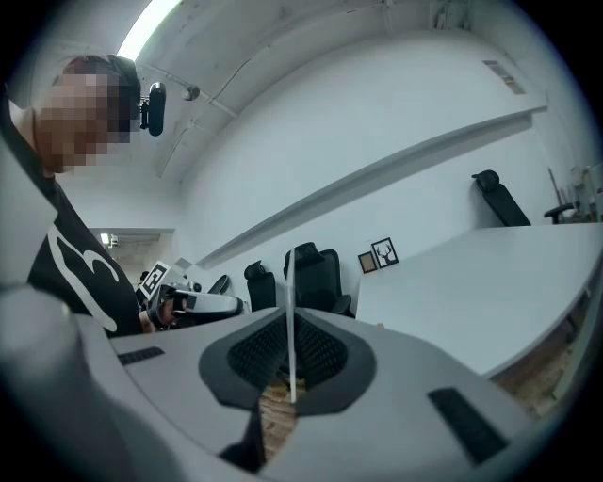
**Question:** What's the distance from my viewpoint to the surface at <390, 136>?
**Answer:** Roughly 769 mm from the viewpoint.

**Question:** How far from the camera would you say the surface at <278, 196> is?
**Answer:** Estimated at 1167 mm.

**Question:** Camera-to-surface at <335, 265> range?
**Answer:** It's about 998 mm away.

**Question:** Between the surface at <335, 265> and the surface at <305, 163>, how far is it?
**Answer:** About 827 mm, straight-line.

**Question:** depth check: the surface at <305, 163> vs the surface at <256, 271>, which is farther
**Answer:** The surface at <256, 271> sits farther back.

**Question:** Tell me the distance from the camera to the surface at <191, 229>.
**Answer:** It's 1821 mm away.

